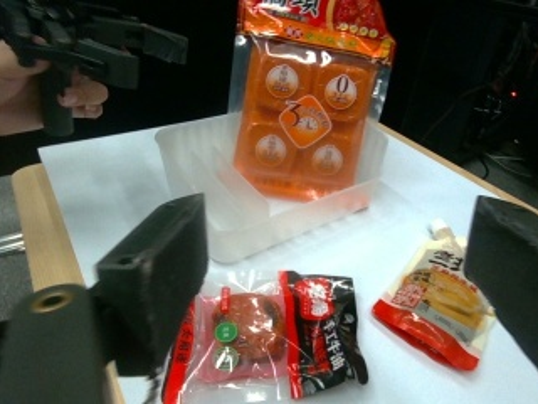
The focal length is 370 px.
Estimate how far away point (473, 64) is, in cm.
144.3
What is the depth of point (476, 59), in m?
1.431
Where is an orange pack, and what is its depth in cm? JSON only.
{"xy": [320, 44], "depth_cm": 41.1}
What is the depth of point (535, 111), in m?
1.859
